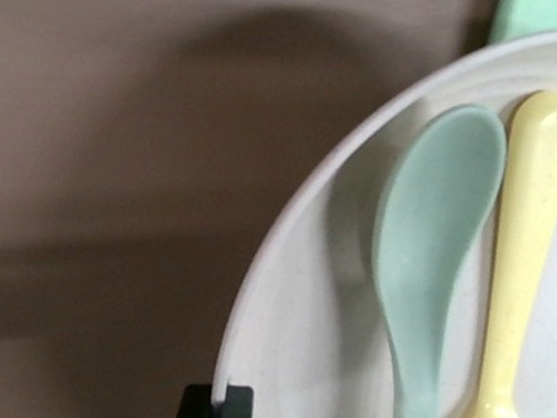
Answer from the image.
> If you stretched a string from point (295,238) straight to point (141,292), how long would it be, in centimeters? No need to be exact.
7 cm.
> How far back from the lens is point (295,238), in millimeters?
169 mm.
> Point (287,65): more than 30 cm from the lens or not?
No.
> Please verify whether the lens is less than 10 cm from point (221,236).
No.
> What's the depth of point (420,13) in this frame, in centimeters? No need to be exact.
22 cm.
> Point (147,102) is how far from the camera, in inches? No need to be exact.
7 in.
